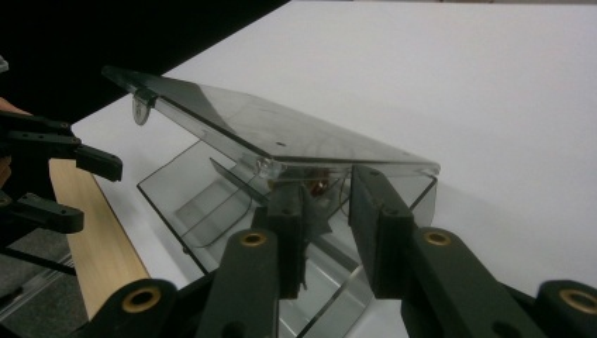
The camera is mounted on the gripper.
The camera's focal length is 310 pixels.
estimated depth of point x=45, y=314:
1.09 meters
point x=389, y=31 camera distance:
0.43 meters
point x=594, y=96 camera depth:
0.24 meters
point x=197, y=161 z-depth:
0.26 meters
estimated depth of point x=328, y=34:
0.48 meters
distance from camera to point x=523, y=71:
0.29 meters
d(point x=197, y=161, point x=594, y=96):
0.33 meters
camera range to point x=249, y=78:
0.44 meters
